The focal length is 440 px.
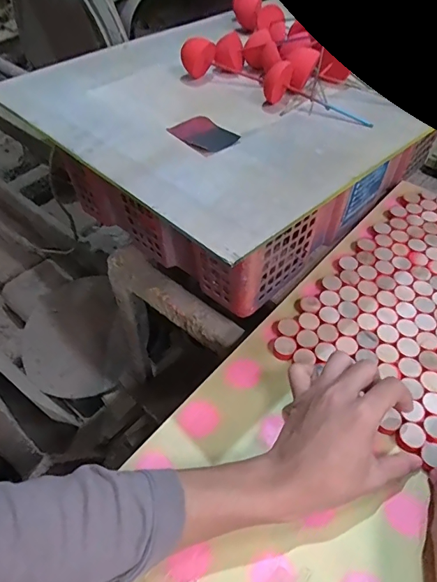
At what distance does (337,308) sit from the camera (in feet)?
1.524

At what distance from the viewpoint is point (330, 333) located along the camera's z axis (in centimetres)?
44.5

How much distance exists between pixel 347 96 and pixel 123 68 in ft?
0.858

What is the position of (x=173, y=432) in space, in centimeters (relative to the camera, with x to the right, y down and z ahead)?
(-4.1, 12.7, 39.3)

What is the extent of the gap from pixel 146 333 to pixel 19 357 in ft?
1.085

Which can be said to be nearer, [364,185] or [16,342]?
[364,185]

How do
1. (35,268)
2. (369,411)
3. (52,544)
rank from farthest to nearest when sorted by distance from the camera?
(35,268) → (369,411) → (52,544)

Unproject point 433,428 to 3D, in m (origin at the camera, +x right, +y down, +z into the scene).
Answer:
(0.188, 0.120, 0.381)

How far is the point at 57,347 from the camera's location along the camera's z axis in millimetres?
1065

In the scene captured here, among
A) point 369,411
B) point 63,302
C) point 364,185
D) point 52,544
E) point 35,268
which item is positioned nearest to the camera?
point 52,544

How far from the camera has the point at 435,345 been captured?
0.434 meters

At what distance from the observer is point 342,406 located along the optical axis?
0.328m

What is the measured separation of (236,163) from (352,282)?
210 millimetres

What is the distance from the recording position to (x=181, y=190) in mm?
340

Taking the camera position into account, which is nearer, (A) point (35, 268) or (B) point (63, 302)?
(B) point (63, 302)

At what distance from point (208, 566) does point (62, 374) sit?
786 mm

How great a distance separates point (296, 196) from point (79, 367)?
0.837 metres

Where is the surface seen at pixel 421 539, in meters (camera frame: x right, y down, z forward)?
(0.156, 0.191, 0.336)

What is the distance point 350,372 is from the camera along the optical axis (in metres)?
0.360

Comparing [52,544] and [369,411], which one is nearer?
[52,544]

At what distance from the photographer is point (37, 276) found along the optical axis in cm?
123.8

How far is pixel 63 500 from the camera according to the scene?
11.03 inches

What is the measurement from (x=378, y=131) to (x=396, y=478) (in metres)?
0.296
